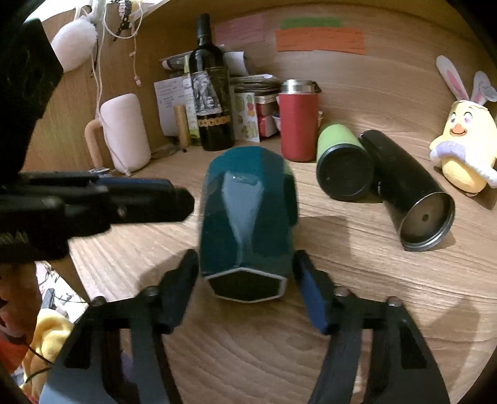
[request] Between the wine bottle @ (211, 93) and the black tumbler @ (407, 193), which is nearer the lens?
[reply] black tumbler
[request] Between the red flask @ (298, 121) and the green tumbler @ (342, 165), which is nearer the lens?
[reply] green tumbler
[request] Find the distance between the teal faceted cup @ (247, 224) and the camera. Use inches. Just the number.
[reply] 3.7
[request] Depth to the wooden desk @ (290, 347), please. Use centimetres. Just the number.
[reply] 8.5
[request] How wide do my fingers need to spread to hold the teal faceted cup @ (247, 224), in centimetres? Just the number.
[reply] 5.2
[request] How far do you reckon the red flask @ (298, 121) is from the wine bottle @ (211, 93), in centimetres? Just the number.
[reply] 16.9
